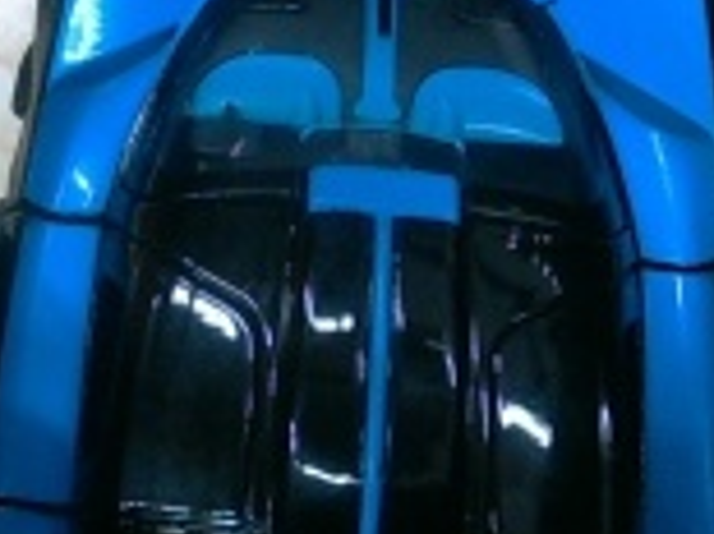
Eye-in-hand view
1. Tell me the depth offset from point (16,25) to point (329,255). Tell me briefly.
-0.037 m, approximately.
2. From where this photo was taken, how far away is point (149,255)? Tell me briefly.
Close to 0.081 m.
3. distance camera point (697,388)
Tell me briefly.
Estimated at 0.080 m.
